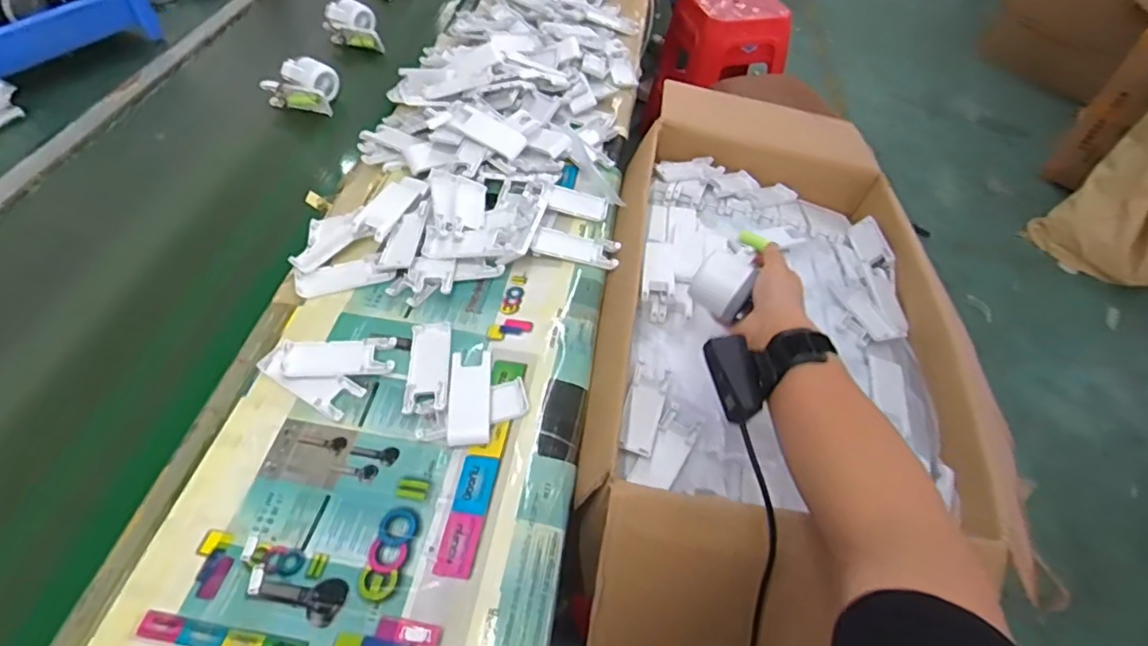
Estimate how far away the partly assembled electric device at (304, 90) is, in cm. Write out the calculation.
Edges: (259, 86), (340, 86)
True span ~ 12.4 cm
Span in the image = 340 - 259 = 81 px
Focal length ~ 570 px
Distance = focal length * true span / span in the image = 570 * 12.4 / 81 = 87.3 cm
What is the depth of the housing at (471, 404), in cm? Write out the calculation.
Edges: (459, 352), (457, 446)
True span ~ 9.0 cm
Span in the image = sqrt((459 - 457)**2 + (446 - 352)**2) = 94 px
Distance = focal length * true span / span in the image = 570 * 9.0 / 94 = 54.6 cm
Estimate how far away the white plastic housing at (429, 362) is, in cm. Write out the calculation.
Edges: (435, 322), (423, 414)
True span ~ 9.2 cm
Span in the image = sqrt((435 - 423)**2 + (414 - 322)**2) = 93 px
Distance = focal length * true span / span in the image = 570 * 9.2 / 93 = 56.4 cm
